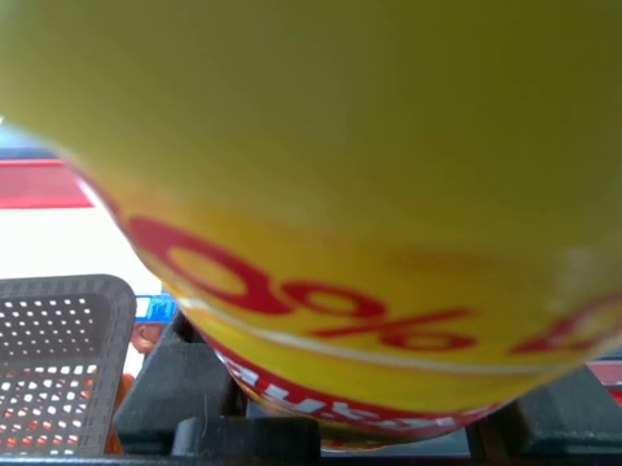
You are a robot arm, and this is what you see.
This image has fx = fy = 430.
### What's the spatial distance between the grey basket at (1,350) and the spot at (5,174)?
0.133 metres.

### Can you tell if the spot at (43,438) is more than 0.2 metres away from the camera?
Yes.

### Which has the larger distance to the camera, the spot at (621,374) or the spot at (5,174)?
The spot at (621,374).

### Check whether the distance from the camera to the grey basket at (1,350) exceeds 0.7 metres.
No.

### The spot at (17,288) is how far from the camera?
0.297 metres.

